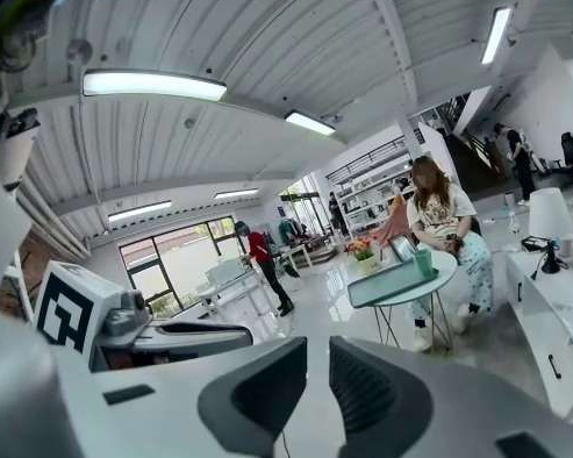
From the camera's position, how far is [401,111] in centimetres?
304.8

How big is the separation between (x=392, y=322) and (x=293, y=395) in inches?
60.22

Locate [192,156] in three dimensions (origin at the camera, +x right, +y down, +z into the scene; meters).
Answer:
(-1.596, -1.233, 2.803)

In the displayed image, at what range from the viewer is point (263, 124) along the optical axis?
270.6 centimetres

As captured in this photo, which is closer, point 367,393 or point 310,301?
point 367,393

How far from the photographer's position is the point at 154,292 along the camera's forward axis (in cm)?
386.6

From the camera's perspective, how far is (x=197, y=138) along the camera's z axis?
2.46 meters

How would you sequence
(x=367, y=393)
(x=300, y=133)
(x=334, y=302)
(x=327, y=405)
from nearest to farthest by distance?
(x=367, y=393) → (x=327, y=405) → (x=334, y=302) → (x=300, y=133)

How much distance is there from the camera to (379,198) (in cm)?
360.6

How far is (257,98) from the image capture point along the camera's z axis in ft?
7.05

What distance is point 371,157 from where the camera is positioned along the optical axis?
4370mm

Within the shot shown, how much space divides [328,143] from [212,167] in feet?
8.49

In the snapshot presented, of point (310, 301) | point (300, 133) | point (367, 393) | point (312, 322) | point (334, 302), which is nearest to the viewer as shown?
point (367, 393)

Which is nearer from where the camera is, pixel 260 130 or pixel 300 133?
pixel 260 130

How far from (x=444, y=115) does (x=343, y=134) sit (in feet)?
11.69

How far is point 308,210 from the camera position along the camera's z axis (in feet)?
15.99

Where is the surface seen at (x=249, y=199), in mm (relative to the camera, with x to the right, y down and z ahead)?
(-1142, -911, 5431)

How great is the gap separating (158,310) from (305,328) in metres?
4.09

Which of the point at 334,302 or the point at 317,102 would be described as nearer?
the point at 334,302

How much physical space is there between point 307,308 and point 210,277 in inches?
53.84

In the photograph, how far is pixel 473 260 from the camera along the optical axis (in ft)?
2.08

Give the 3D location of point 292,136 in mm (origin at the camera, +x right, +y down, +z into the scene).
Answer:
(73, -1790, 3267)

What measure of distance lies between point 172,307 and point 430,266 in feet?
17.30
